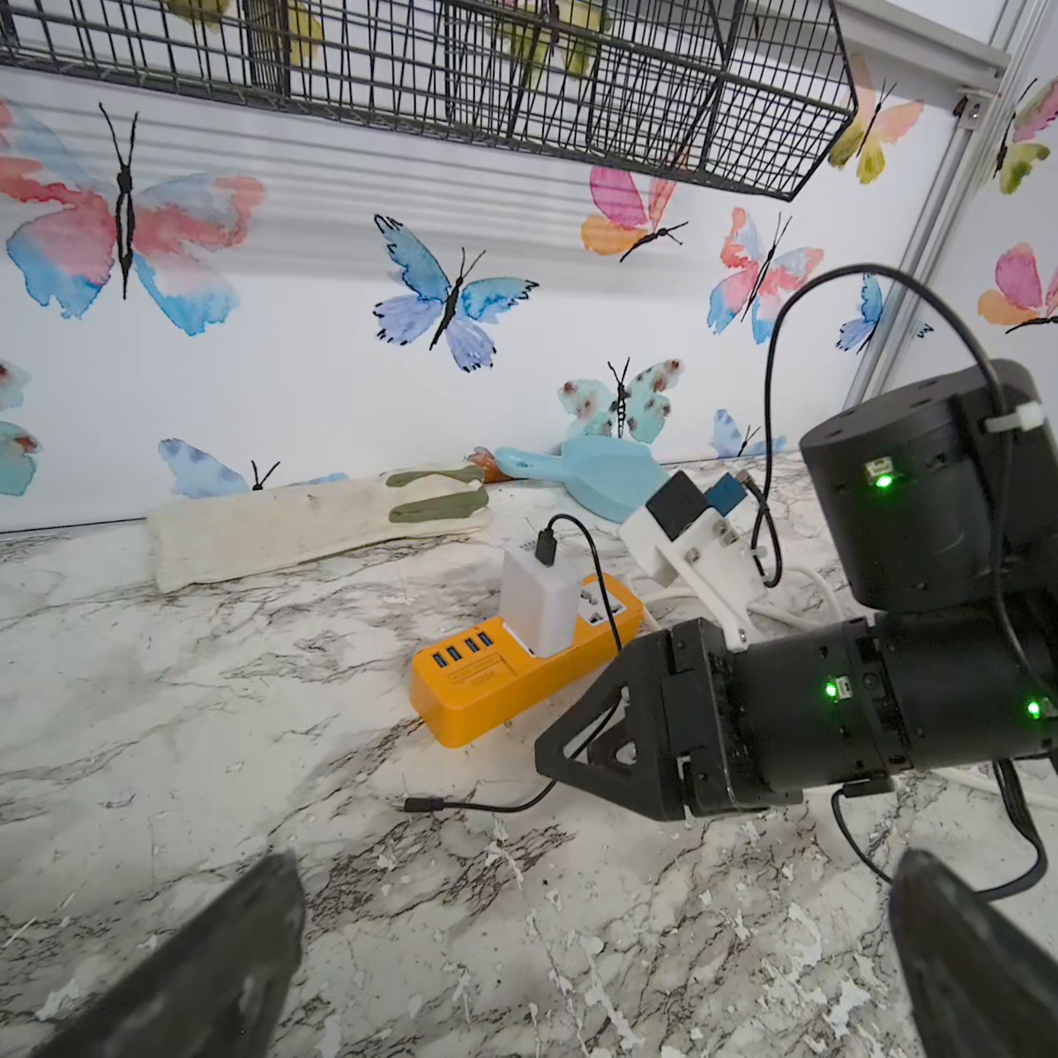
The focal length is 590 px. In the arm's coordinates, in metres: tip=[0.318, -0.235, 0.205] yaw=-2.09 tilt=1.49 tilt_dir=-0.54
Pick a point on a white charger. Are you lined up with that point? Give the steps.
White charger: at (538, 606)
Spot straight below the gripper: below the image
Error right in the image ≈ -0.003 m
Error up in the image ≈ 0.224 m
Image right, in the arm's axes = (cos(yaw), sin(yaw)) = (cos(-2.09), sin(-2.09)) = (-0.496, -0.868)
Image up, in the arm's axes = (-sin(yaw), cos(yaw)) = (0.868, -0.496)
Move = error right * image right + error up * image up = -0.003 * (-0.496, -0.868) + 0.224 * (0.868, -0.496) = (0.196, -0.109) m
Goal = tip + move = (0.318, -0.235) + (0.196, -0.109) = (0.514, -0.344) m
Length of the move = sqrt(0.196^2 + (-0.109)^2) = 0.224 m
Lined up (within 0.02 m)? 0.224 >= 0.02, so no
